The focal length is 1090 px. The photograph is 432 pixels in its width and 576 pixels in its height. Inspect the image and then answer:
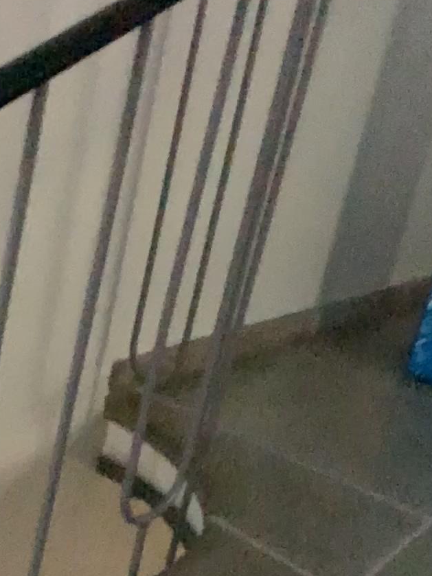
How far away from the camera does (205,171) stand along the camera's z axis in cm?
222

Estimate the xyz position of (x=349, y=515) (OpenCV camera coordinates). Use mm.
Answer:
(239, 405, 1927)

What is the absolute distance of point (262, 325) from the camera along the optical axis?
9.20 ft

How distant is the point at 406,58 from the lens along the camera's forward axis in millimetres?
3069

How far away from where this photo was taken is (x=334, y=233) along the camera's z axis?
9.67 feet

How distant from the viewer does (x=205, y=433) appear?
1785mm

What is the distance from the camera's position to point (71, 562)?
238 centimetres

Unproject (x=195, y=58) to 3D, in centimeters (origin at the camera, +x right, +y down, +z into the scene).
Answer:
(-4, -43, 211)

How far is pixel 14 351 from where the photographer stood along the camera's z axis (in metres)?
2.01

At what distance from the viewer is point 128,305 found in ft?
7.09

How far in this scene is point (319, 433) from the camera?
2271mm
